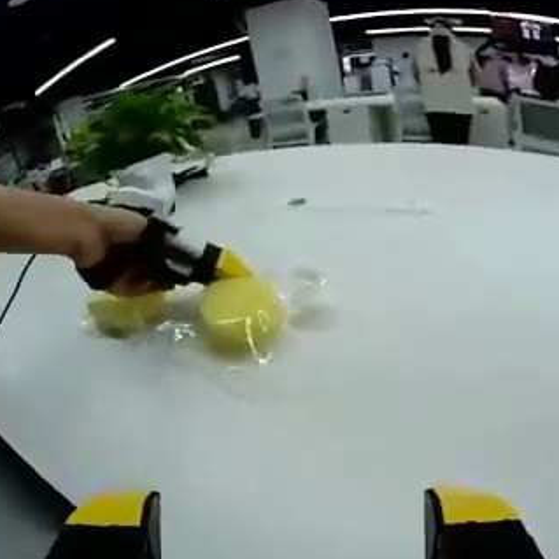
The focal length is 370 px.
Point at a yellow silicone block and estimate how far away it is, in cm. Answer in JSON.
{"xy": [242, 312], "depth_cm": 33.5}
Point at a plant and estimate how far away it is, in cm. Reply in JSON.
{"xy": [144, 123], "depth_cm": 72.6}
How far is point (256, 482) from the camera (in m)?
0.235
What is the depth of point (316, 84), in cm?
464.6
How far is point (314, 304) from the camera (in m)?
0.389
